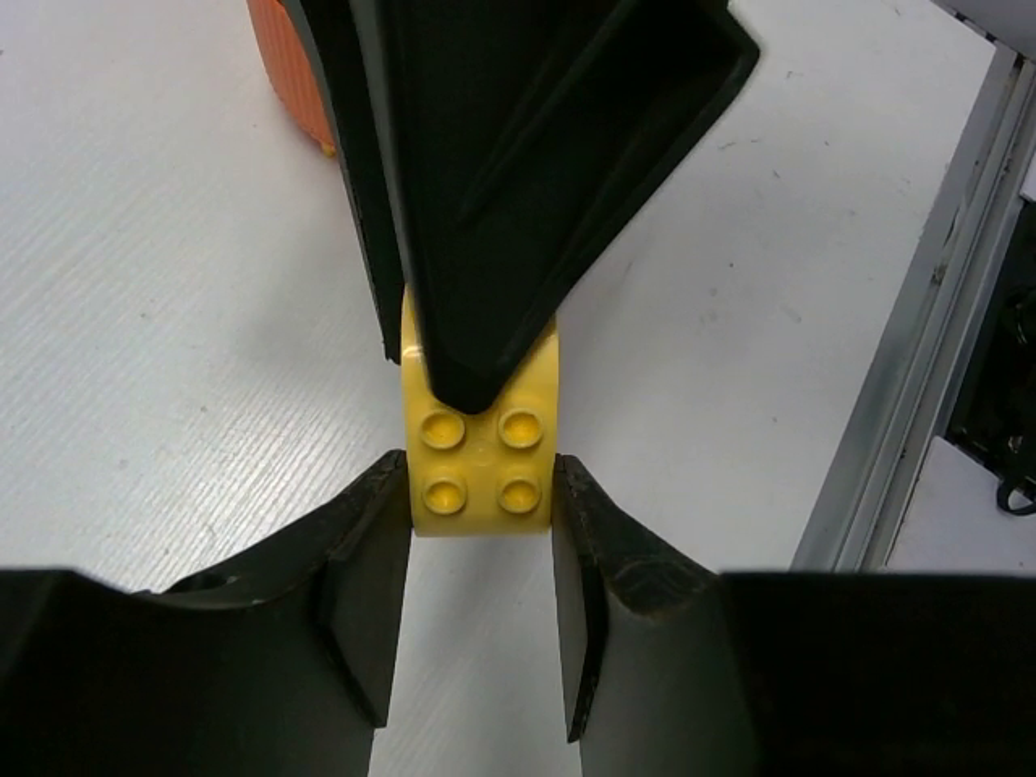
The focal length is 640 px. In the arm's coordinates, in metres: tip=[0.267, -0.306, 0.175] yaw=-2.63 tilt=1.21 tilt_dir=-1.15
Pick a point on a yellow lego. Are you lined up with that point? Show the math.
Yellow lego: at (479, 468)
Where the gripper would land if lowered straight down: (483, 466)
Error right in the image ≈ -0.003 m
Error up in the image ≈ -0.004 m
Image right, in the arm's axes = (cos(yaw), sin(yaw)) = (cos(-2.63), sin(-2.63)) = (-0.872, -0.490)
Image up, in the arm's axes = (-sin(yaw), cos(yaw)) = (0.490, -0.872)
Move = error right × image right + error up × image up = -0.003 × (-0.872, -0.490) + (-0.004) × (0.490, -0.872) = (0.001, 0.005) m
New position = tip + move = (0.267, -0.306) + (0.001, 0.005) = (0.268, -0.301) m
Length of the move = √(0.001² + 0.005²) = 0.005 m
Lined up (within 0.02 m)? 0.005 < 0.02, so yes
